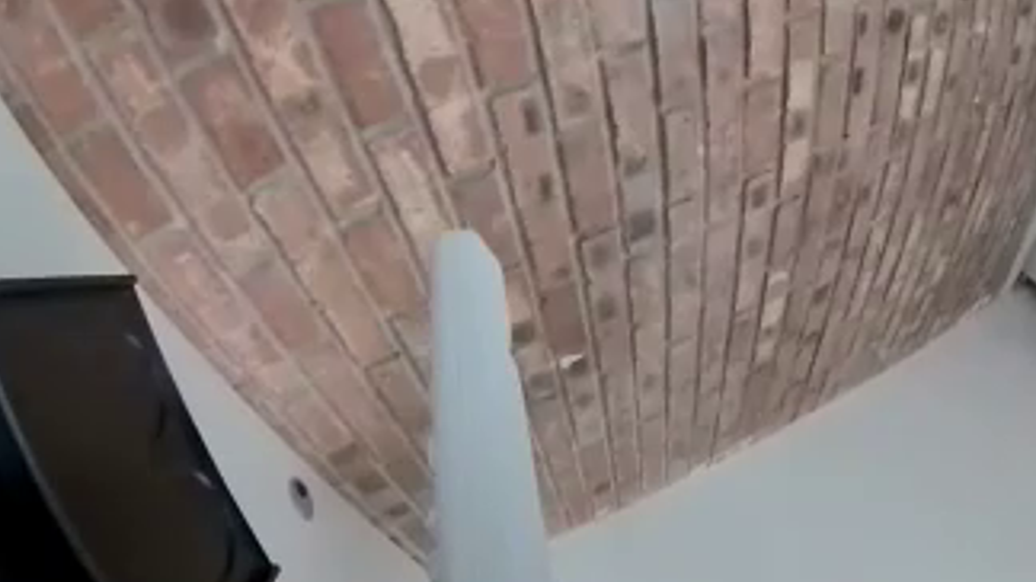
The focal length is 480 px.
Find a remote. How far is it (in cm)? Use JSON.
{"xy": [481, 487], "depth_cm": 10.0}
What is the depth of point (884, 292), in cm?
82.0
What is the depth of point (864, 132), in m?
0.542
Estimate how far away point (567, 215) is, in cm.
51.0
